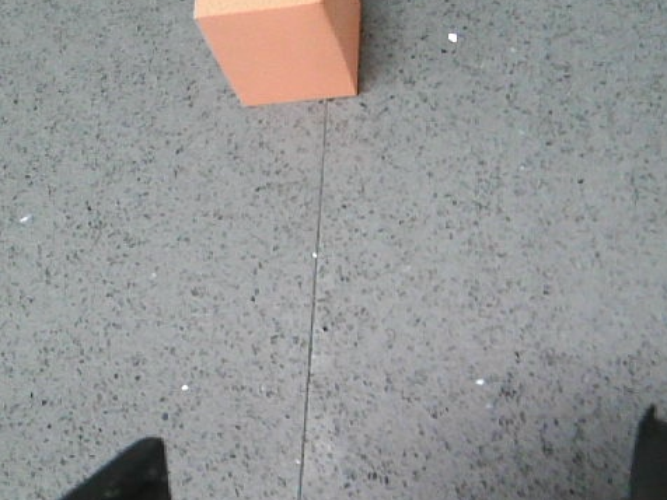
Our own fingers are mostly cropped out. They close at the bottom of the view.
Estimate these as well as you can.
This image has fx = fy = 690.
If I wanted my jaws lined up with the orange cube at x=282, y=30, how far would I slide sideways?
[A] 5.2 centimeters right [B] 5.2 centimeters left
B
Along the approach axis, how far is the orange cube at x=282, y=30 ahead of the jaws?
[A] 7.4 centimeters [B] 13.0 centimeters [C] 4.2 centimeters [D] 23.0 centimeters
D
